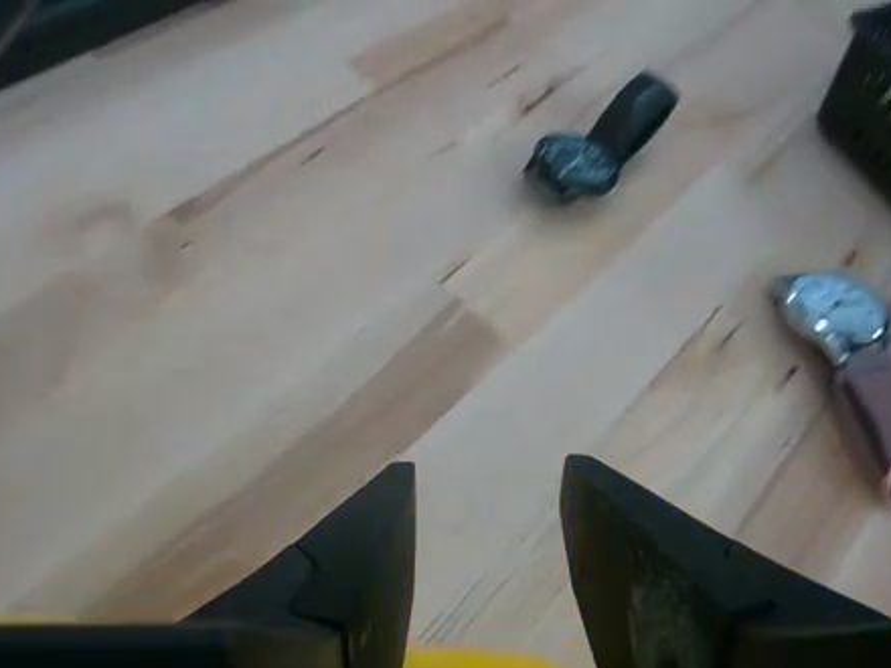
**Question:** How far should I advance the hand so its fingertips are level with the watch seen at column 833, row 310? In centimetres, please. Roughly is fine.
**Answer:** approx. 15 cm

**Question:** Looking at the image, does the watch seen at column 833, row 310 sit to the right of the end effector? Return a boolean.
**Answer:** true

